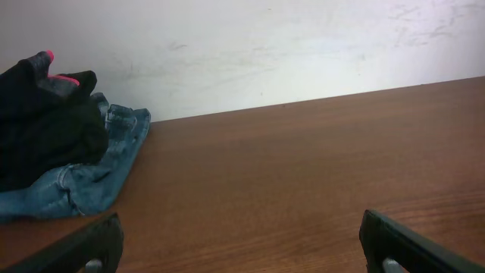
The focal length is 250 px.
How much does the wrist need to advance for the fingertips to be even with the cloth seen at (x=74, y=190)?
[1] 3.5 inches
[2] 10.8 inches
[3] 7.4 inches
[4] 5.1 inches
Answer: 3
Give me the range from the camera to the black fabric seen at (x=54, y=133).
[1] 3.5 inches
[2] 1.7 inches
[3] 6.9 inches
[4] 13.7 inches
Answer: 4
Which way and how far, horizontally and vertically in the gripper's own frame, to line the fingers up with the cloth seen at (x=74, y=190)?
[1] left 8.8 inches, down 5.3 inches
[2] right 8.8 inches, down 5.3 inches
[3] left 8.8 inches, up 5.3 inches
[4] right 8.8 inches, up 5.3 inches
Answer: 1
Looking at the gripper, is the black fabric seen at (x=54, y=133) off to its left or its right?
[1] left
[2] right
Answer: 1
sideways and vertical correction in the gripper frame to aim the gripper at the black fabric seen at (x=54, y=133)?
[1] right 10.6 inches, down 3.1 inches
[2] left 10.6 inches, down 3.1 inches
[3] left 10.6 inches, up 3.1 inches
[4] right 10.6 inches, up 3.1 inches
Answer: 2
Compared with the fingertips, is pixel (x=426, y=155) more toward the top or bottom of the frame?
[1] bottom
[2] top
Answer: 2
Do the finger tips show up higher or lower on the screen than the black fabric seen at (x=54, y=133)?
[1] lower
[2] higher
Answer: 1
